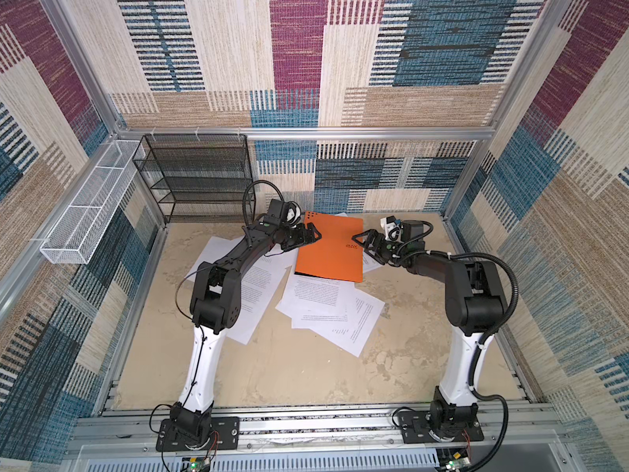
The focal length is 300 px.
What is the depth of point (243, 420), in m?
0.78
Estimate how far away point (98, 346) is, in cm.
86.0
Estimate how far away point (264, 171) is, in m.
1.11
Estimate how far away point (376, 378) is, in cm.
83.6
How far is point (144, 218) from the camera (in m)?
1.14
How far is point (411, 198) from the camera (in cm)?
121.8
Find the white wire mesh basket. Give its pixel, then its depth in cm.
(72, 238), 71.3 cm
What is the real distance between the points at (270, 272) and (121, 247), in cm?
50.3
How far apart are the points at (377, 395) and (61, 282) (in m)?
0.86
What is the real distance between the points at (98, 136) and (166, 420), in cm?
82.5
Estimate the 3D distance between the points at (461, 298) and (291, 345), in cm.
50.5
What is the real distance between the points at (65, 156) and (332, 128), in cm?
75.1
